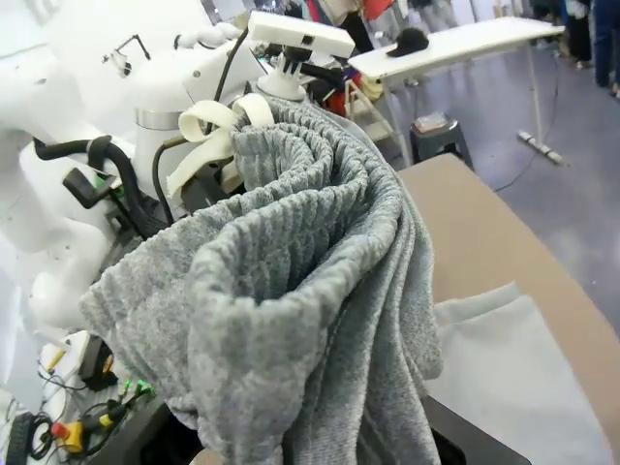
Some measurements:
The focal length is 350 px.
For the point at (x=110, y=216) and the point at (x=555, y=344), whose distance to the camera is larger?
the point at (x=110, y=216)
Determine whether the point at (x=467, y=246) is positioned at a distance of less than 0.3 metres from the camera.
no
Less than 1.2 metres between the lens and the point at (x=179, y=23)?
no
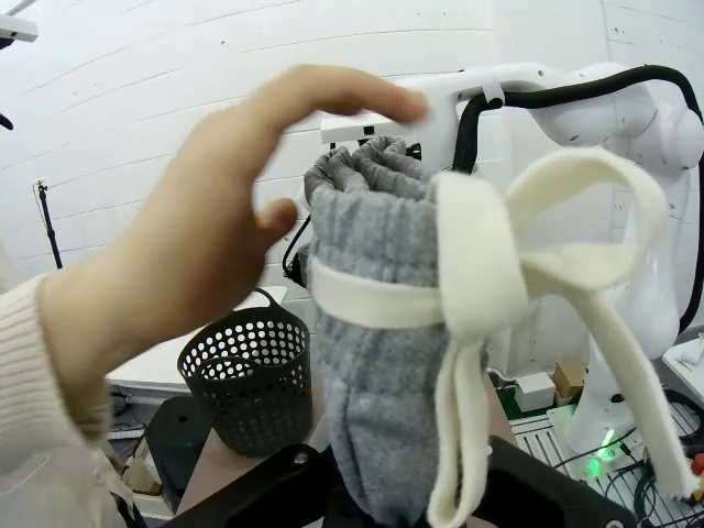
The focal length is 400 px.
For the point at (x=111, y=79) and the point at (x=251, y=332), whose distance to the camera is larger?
the point at (x=111, y=79)
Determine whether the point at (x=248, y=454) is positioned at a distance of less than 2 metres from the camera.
yes
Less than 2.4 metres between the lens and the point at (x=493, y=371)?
yes
